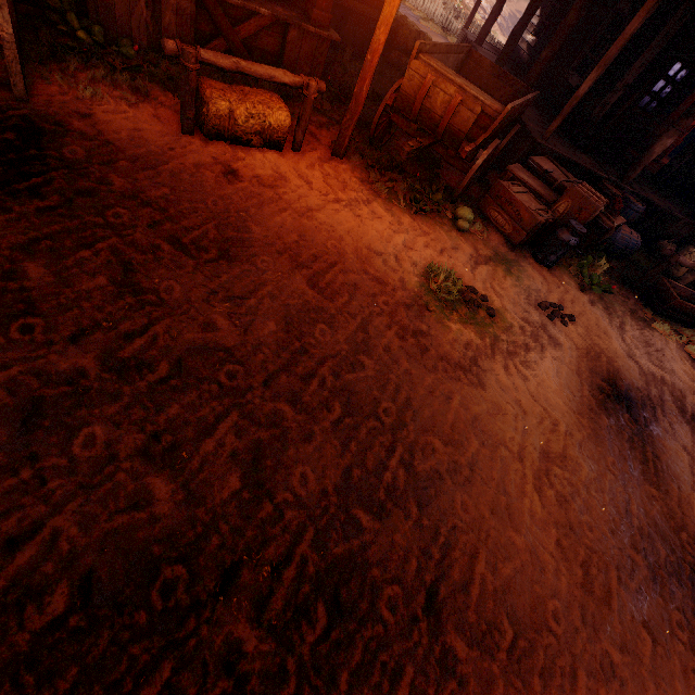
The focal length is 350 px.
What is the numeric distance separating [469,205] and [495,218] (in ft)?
1.82

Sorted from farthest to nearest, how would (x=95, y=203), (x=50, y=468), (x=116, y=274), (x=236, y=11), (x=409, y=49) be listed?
(x=409, y=49), (x=236, y=11), (x=95, y=203), (x=116, y=274), (x=50, y=468)

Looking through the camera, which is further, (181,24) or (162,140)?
(181,24)

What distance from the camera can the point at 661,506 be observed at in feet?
12.5

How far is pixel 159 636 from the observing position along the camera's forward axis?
1.82m

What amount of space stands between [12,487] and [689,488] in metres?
6.45

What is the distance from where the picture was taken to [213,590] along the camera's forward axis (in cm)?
200

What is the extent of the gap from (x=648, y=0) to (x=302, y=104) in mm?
6009

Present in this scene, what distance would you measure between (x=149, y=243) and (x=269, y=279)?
44.5 inches

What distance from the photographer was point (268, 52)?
5945mm

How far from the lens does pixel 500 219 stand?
6.21 metres

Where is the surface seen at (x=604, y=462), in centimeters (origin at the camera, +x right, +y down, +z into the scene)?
(287, 128, 388)

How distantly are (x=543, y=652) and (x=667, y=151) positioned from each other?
15702mm

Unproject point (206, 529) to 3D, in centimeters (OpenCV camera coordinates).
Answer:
(-88, 113, 216)

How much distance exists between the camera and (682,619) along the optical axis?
10.1 feet

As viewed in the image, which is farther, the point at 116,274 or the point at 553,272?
the point at 553,272

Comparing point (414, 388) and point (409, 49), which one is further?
point (409, 49)

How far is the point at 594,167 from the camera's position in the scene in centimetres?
755

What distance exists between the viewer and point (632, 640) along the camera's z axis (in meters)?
2.80

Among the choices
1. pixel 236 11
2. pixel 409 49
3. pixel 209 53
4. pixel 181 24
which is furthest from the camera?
pixel 409 49

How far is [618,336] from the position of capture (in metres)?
5.74

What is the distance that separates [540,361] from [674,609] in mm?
2613

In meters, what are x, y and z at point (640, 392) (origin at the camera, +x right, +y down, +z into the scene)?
(4.20, 0.65, 4.98)
